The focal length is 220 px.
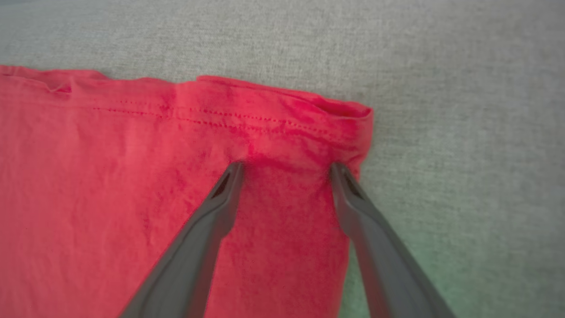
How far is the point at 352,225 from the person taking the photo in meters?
0.080

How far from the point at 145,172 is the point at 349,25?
0.147m

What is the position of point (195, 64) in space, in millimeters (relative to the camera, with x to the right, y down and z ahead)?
(-55, -60, 139)

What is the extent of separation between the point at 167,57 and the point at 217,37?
0.125 ft

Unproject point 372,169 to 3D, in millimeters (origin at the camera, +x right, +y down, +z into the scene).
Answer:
(45, 5, 110)

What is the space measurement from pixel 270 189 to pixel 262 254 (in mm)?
35

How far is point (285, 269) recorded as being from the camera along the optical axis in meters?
0.113

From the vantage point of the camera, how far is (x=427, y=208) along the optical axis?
0.103 m

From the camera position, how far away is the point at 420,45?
0.106 metres

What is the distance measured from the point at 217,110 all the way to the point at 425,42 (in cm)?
11.4

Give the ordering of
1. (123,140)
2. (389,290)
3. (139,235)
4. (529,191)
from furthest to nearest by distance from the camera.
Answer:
(123,140) > (139,235) > (529,191) > (389,290)

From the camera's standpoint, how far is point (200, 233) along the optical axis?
0.072m

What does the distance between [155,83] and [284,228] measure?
0.125 m

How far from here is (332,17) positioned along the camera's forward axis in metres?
0.117

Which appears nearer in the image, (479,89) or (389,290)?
(389,290)

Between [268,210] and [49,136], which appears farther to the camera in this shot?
[49,136]

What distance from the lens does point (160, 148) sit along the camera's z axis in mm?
139

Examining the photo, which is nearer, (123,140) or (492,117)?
(492,117)

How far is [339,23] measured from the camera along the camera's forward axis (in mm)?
116

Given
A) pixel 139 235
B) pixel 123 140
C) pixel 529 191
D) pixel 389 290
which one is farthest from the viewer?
pixel 123 140

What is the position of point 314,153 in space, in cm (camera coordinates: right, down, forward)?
(1.7, -0.3, 11.7)

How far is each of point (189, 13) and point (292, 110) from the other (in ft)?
0.320

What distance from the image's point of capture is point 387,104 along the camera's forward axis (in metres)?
0.109
